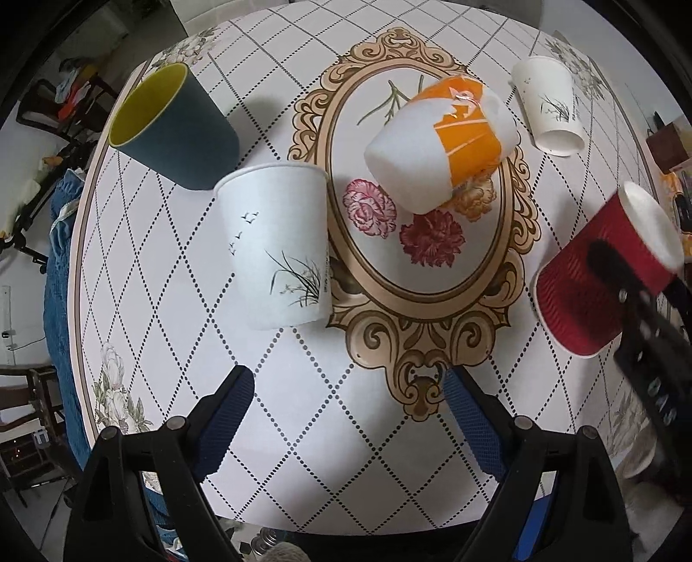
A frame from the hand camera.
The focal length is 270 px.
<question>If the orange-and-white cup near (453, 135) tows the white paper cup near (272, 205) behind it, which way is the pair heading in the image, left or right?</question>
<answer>right</answer>
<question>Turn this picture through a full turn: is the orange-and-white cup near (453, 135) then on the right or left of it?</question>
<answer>right</answer>
